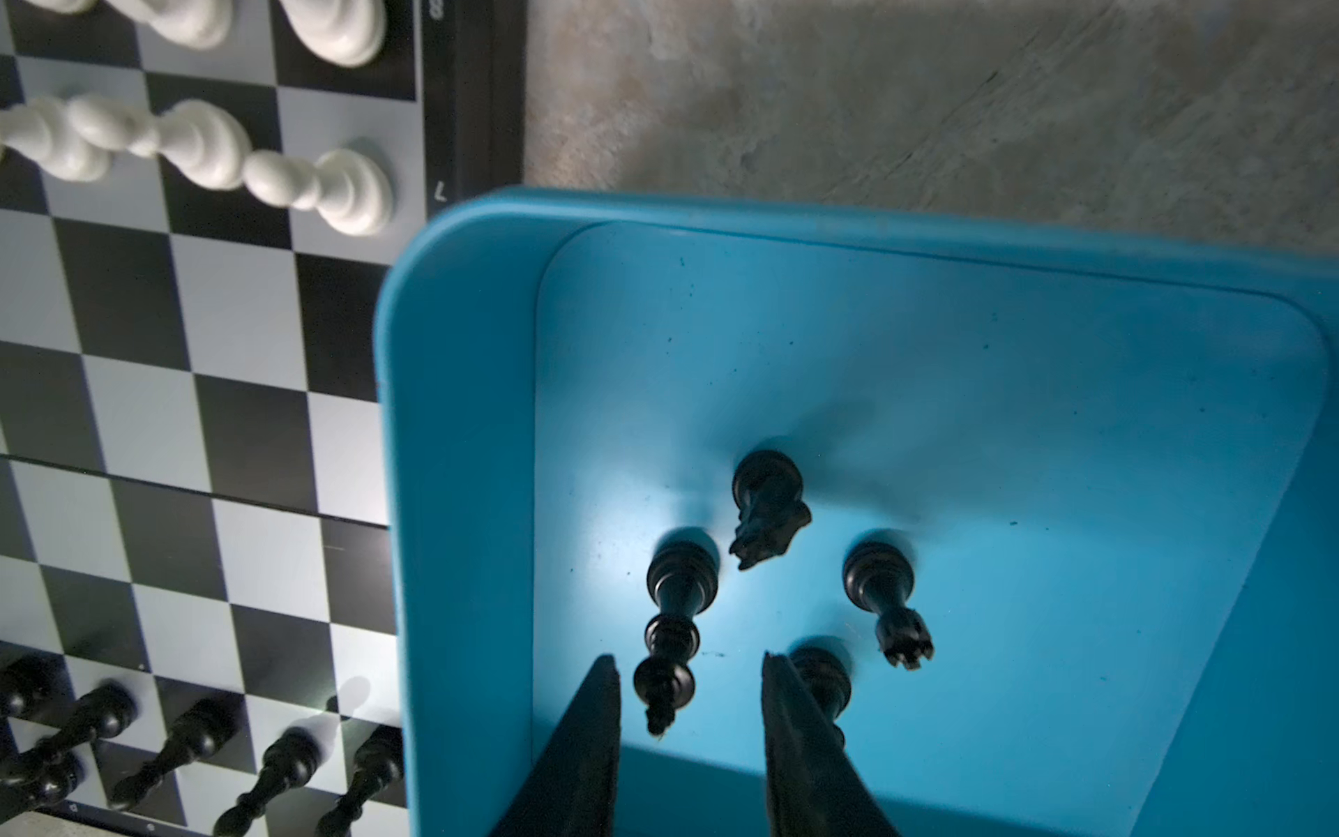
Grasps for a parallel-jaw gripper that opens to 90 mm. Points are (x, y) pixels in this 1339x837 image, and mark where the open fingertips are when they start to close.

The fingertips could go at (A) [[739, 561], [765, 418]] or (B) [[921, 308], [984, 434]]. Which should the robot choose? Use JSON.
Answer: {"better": "A", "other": "misses"}

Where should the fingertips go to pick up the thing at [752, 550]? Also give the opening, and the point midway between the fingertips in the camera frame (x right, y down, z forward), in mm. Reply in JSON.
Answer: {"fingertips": [[736, 432], [794, 545]], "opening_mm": 31, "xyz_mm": [19, 18, 117]}

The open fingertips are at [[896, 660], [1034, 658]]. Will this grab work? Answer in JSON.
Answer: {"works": false, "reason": "misses"}

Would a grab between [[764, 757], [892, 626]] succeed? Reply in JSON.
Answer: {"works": false, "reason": "finger_hits_object"}

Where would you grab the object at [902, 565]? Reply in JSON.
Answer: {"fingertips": [[815, 610], [947, 557]]}

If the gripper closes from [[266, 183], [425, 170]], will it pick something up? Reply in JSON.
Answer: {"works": true}

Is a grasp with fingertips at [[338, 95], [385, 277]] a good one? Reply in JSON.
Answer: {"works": true}

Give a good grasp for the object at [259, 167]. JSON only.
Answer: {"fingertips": [[234, 218], [470, 169]]}

